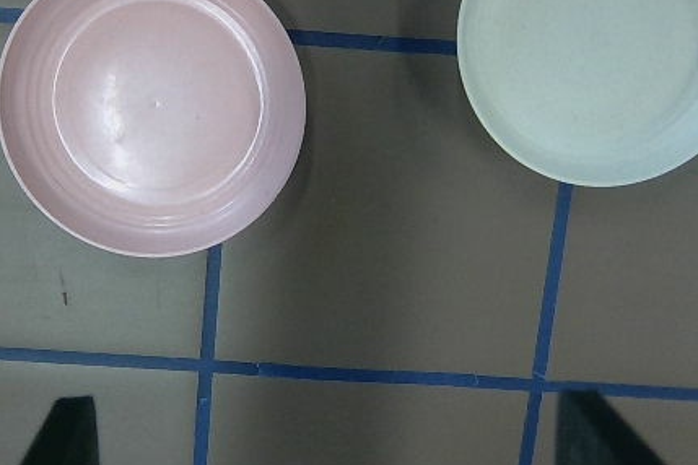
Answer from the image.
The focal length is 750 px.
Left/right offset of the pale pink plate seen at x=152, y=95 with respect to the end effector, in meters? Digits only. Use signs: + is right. -0.090
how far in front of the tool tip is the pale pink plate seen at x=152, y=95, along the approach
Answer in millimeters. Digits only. 357
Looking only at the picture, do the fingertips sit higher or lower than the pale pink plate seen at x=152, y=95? lower
